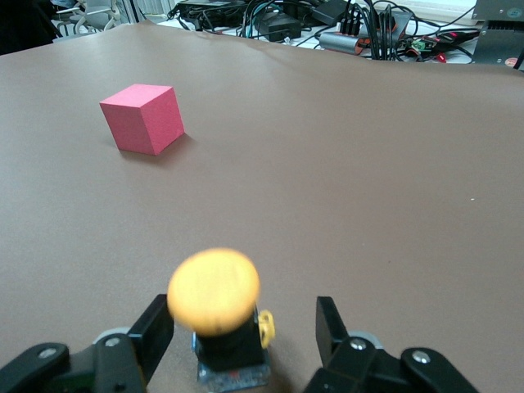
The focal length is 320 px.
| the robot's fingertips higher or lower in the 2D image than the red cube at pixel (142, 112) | Lower |
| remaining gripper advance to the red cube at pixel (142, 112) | 0.179 m |
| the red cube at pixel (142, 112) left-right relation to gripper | Left |
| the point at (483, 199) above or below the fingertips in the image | Above |
